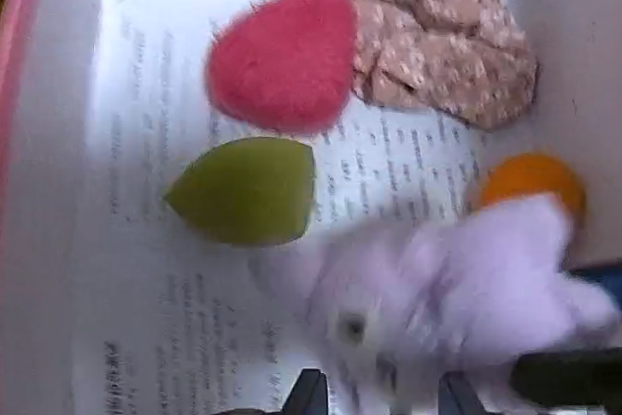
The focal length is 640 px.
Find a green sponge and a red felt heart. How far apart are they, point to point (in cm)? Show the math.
Green sponge: at (243, 201), depth ≈ 21.8 cm
Red felt heart: at (282, 56), depth ≈ 23.5 cm
Offset across the image ≈ 5.7 cm
Depth offset = 23.5 - 21.8 = 1.7 cm
Total distance = √(offset across the image² + depth offset²) = √(5.7² + 1.7²) = 5.9 cm
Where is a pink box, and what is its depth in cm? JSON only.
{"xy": [30, 69], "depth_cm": 15.2}
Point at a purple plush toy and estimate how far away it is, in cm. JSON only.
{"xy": [455, 290], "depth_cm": 17.4}
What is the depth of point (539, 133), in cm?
28.8
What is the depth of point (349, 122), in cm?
27.4
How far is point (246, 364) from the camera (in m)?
0.230
